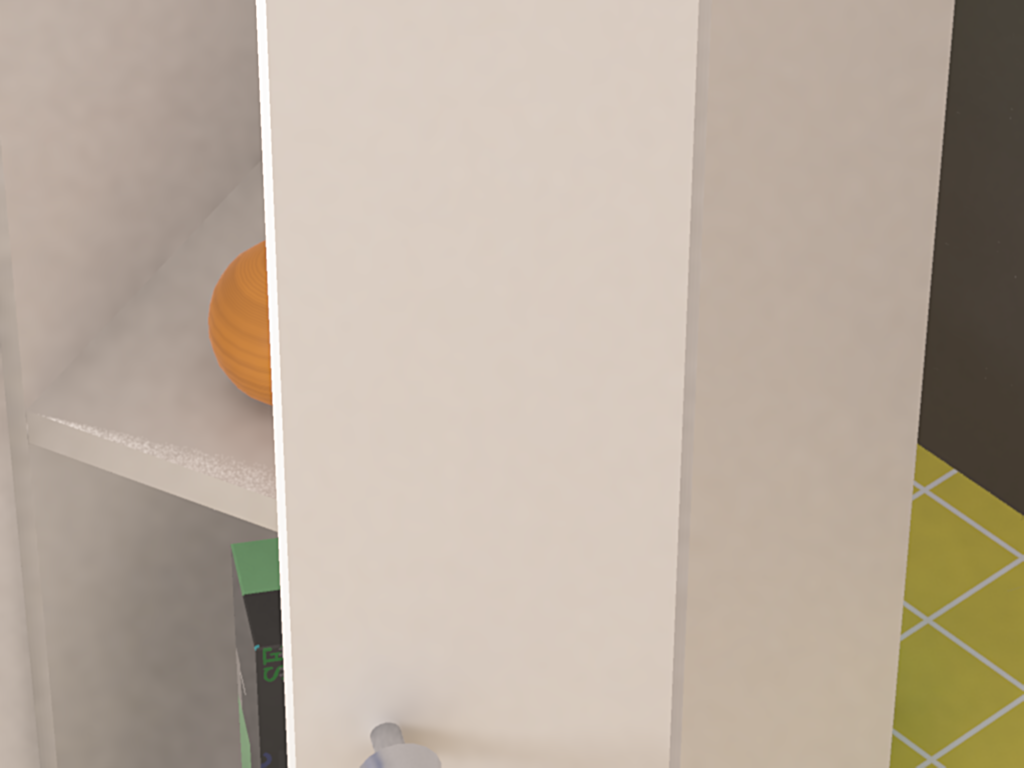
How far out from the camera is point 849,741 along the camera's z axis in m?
1.59

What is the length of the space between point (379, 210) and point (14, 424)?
28.8cm

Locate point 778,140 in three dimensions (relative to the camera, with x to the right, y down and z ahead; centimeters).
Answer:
(8.1, -7.4, 130.4)

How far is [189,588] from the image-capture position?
64.12 inches

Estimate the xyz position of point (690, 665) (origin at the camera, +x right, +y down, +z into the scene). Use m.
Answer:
(0.057, 0.091, 1.385)

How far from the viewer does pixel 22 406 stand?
146.0 centimetres

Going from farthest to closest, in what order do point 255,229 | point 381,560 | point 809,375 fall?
point 255,229 → point 809,375 → point 381,560

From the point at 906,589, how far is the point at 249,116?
43.0 centimetres

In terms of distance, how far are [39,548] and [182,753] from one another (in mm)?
192

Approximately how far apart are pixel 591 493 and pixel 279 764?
0.918ft

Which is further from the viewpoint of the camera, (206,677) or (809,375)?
(206,677)

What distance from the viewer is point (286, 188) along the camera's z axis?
120.7 centimetres

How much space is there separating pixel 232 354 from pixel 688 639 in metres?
0.19

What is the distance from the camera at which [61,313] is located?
146.3 cm

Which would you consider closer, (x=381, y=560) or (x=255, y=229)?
(x=381, y=560)

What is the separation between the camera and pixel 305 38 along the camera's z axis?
117.6 cm

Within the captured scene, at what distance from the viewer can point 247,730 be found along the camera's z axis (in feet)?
5.18

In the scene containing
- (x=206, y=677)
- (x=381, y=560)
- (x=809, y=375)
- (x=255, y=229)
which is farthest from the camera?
(x=206, y=677)

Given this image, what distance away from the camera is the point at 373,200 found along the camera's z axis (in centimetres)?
121.7

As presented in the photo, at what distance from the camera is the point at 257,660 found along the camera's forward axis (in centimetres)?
151.1

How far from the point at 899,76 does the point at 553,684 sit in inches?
8.97

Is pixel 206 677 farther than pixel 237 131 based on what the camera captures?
Yes

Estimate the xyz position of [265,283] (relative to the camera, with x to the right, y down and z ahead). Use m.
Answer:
(-0.082, -0.033, 1.431)
